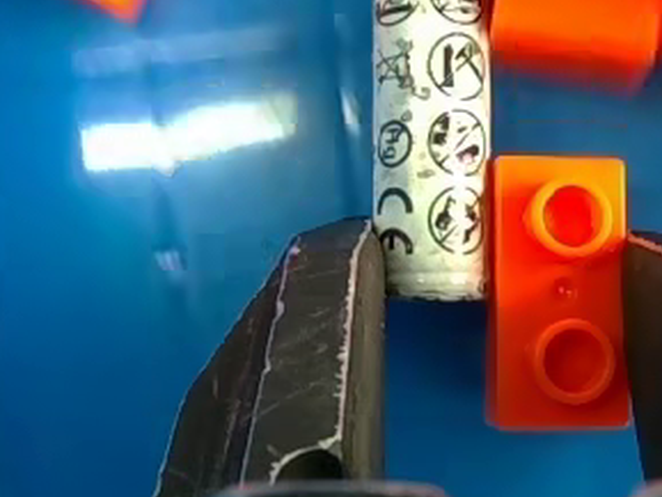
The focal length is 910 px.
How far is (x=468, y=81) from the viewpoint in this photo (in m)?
0.106

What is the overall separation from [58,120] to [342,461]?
0.073 meters

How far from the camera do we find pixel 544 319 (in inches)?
4.11

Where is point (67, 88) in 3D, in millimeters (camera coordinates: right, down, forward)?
(-34, -21, 122)

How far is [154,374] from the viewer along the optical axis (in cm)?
11.7

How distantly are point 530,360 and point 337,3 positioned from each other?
5.3cm

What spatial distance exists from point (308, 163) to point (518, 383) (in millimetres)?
39

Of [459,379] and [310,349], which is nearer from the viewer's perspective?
[310,349]

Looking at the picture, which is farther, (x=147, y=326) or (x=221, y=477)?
(x=147, y=326)

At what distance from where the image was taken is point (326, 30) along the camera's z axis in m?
0.120

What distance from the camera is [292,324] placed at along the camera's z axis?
8.8 cm

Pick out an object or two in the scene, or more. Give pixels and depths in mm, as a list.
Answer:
- grey-silver battery (429, 90): 106 mm
- small orange brick (555, 292): 105 mm

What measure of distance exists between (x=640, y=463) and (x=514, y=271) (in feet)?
0.098

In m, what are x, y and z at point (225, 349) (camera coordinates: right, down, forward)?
(-0.010, 0.010, 0.091)

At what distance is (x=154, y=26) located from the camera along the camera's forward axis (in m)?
0.121

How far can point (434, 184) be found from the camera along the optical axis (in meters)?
0.106

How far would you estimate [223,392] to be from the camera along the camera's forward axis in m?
0.081
